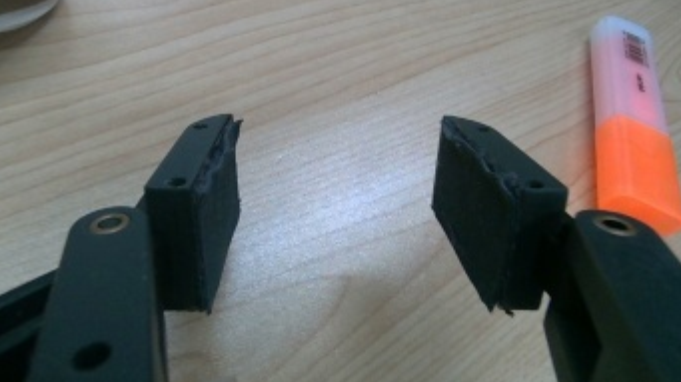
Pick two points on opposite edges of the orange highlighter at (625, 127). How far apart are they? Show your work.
Physical size ≈ 2.6 cm
Endpoints: (595, 133), (663, 121)
Size in the image = sqrt((663 - 595)^2 + (133 - 121)^2) = 69 px
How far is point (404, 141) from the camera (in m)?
0.15
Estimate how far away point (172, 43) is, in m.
0.16
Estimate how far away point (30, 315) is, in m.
0.07
